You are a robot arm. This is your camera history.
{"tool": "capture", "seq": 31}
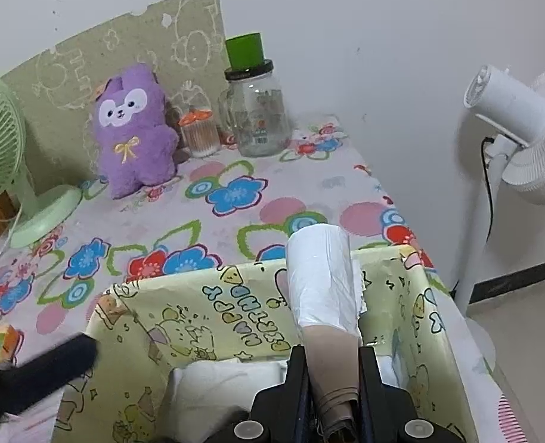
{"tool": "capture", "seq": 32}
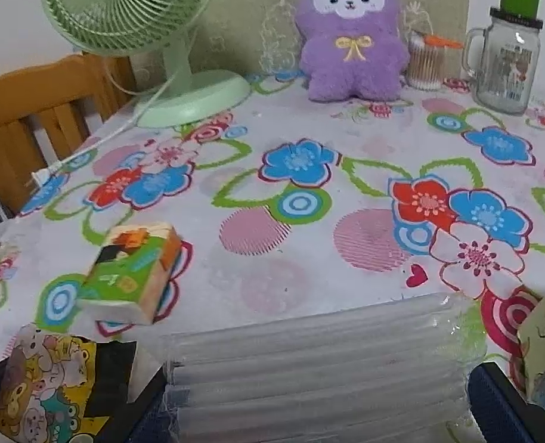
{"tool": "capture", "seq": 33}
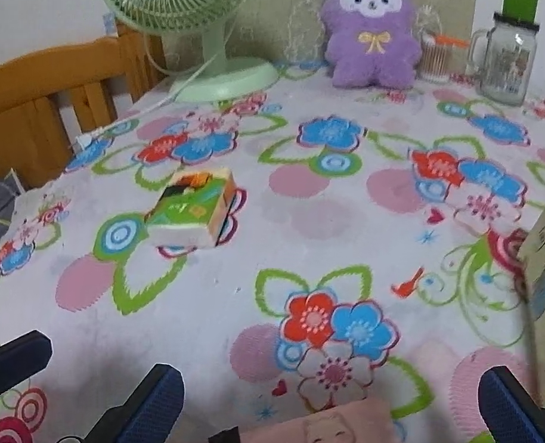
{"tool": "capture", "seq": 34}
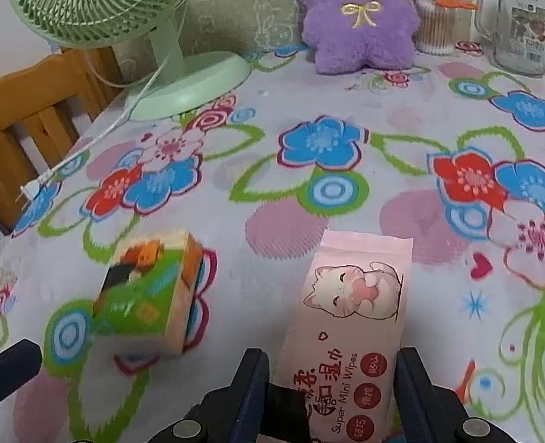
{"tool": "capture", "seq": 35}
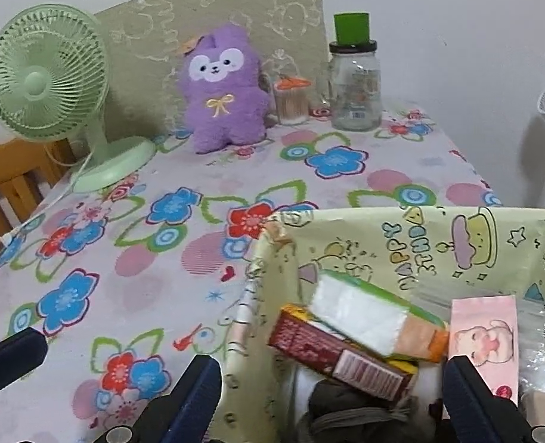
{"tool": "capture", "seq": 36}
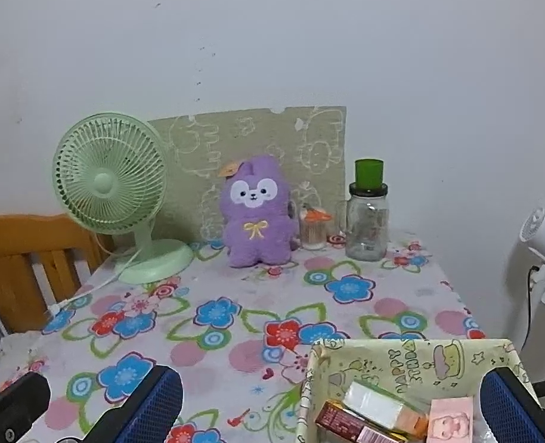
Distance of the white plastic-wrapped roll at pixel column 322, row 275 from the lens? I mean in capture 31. 133 mm.
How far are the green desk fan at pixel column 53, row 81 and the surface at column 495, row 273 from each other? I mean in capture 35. 556 mm.
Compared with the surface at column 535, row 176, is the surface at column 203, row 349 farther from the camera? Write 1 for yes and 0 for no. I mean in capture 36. 0
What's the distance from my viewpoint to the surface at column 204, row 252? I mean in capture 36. 775 mm.
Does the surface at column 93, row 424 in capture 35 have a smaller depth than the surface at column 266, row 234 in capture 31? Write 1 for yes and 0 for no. 1
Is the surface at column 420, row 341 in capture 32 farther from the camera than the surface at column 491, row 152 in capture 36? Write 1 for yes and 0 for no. 0
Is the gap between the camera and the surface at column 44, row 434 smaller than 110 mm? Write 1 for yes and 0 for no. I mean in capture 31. 0
